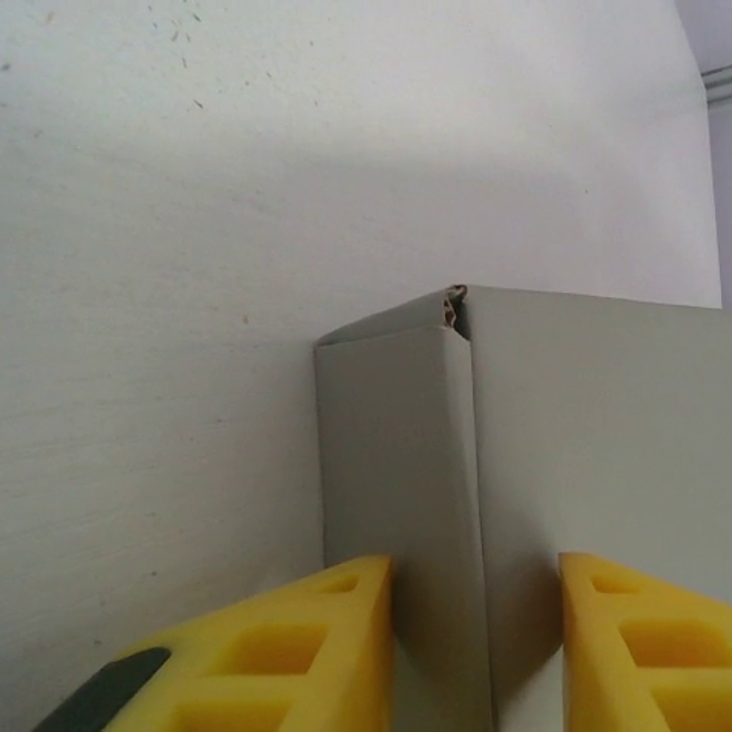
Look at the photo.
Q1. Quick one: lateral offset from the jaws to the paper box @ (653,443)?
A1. 36 mm right

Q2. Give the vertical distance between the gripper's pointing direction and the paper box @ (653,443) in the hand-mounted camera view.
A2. 10 mm up

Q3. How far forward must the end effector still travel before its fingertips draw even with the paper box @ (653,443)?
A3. 26 mm

